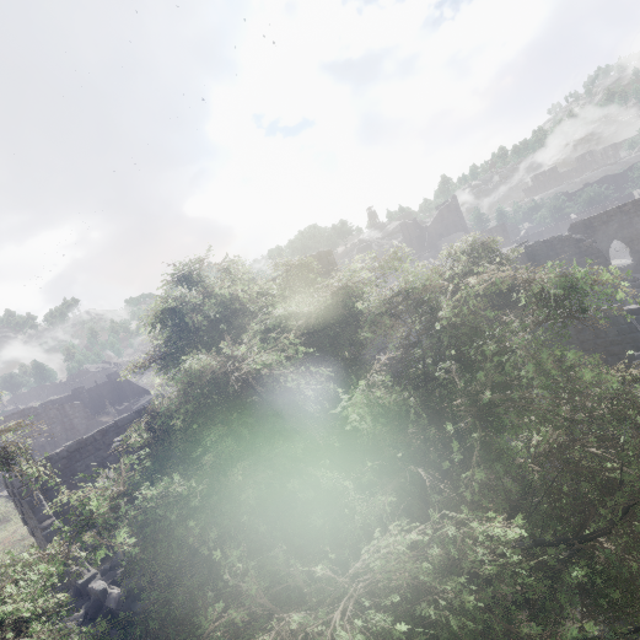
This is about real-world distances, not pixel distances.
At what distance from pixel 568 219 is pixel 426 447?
9367 centimetres

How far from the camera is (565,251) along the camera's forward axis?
112 ft

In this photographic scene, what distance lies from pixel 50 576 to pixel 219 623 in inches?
229

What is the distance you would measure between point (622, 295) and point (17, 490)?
16.6m

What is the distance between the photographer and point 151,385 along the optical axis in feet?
200

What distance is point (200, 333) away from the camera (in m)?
6.95

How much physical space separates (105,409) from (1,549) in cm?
3519

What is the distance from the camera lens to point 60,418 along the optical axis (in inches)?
1579

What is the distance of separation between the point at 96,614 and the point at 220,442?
446 inches

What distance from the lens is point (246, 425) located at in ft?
13.2

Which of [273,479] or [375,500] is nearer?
[375,500]

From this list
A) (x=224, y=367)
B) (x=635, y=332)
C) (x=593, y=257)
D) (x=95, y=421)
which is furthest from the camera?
(x=95, y=421)

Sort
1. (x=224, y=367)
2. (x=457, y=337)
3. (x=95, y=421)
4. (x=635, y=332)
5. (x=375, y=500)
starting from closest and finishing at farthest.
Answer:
(x=375, y=500) < (x=224, y=367) < (x=457, y=337) < (x=635, y=332) < (x=95, y=421)

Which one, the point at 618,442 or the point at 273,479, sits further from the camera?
the point at 618,442

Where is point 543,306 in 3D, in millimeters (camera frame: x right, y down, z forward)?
(2114, -110, 3833)

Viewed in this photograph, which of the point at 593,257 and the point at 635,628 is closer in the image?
the point at 635,628

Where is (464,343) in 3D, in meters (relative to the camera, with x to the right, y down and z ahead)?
(1.71, 0.30, 4.74)

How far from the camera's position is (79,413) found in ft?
136

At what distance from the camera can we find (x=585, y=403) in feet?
16.6

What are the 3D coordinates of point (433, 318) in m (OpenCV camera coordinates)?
(1.53, 0.01, 5.44)

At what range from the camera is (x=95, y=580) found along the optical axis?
11568 millimetres

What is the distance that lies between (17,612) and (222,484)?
11.1 feet

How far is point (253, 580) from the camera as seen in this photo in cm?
237
